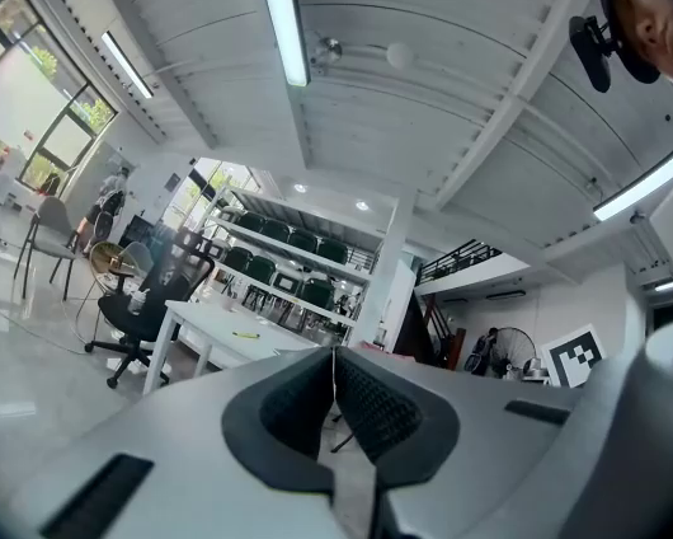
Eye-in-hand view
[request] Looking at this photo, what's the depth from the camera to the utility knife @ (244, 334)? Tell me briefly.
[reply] 0.95 m, roughly.
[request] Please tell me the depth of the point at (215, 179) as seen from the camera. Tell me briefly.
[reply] Around 5.81 m.
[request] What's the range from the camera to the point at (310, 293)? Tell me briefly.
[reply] Roughly 1.90 m.
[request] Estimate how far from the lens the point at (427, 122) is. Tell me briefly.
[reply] It's 1.54 m away.
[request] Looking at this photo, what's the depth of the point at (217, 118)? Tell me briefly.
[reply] 2.31 m.
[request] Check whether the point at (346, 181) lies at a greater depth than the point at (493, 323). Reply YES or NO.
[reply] NO
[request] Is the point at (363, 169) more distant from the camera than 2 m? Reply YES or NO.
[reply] YES
